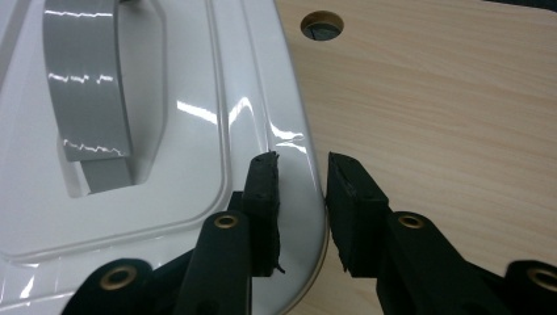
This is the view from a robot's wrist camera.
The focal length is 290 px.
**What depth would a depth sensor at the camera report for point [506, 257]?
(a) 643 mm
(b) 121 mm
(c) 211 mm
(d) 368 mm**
c

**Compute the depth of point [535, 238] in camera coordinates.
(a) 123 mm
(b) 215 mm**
b

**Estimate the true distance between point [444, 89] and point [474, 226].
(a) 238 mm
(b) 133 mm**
b

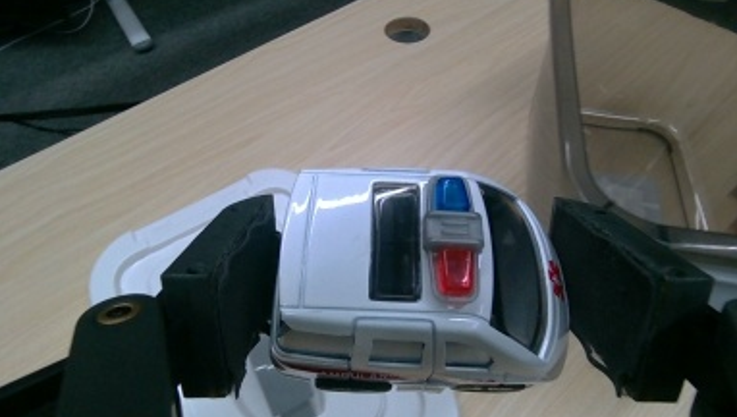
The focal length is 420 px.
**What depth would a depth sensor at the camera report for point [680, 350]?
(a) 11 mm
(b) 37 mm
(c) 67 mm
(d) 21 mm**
c

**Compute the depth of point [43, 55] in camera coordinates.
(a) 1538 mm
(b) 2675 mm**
a

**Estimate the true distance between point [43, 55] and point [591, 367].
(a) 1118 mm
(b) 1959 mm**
b

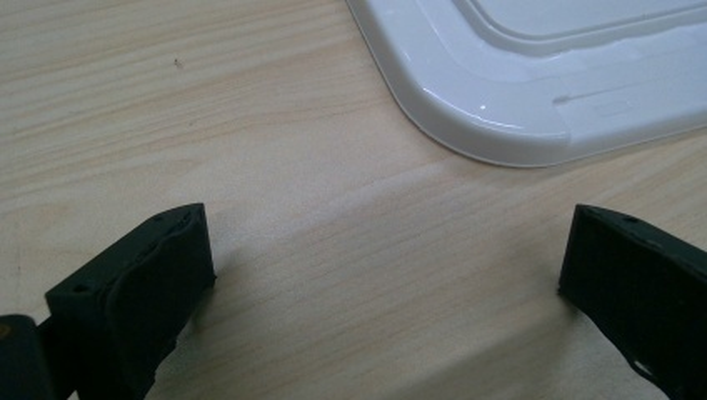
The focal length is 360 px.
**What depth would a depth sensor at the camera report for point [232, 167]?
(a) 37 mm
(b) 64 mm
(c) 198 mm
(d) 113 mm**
d

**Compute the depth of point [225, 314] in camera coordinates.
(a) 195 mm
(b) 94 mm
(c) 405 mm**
b

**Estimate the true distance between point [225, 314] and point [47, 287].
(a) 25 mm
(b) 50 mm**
b

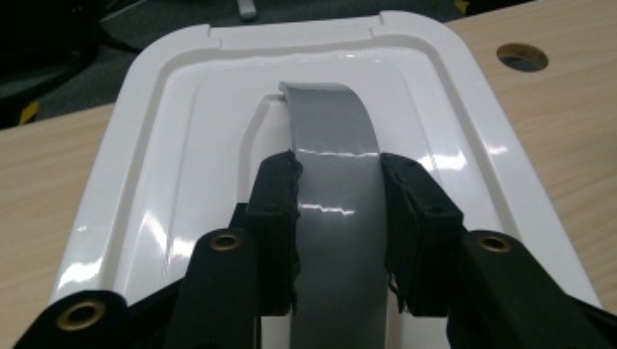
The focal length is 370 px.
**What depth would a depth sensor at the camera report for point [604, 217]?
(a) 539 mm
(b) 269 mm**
b

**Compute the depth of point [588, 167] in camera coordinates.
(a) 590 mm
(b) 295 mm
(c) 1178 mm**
b

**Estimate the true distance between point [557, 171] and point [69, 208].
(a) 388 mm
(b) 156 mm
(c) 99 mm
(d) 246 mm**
a

